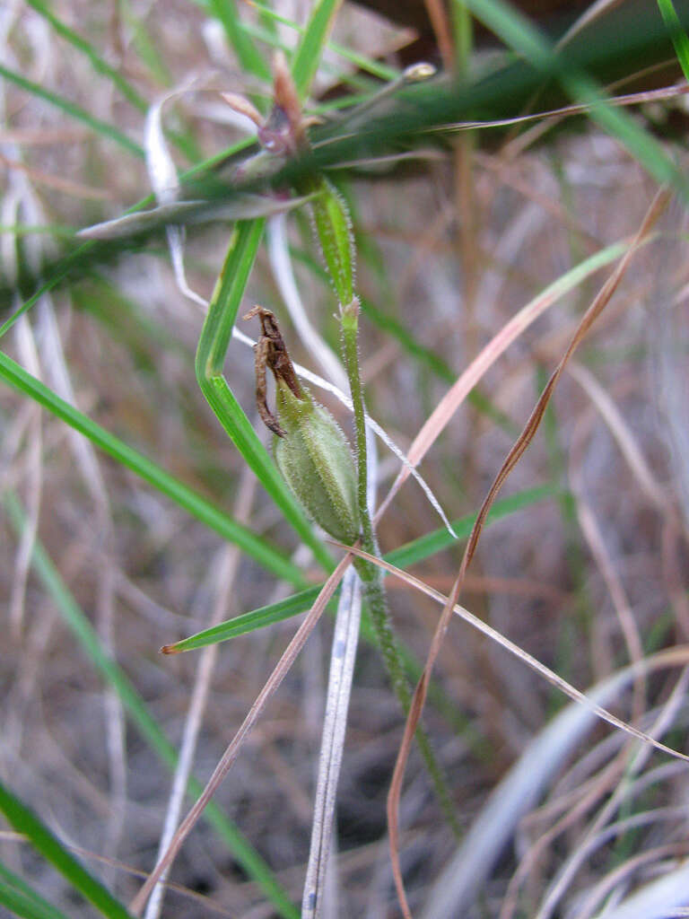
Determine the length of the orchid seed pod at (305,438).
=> 2.0 centimetres.
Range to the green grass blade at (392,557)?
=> 9.7 centimetres.
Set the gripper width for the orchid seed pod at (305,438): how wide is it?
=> 0.6 centimetres.
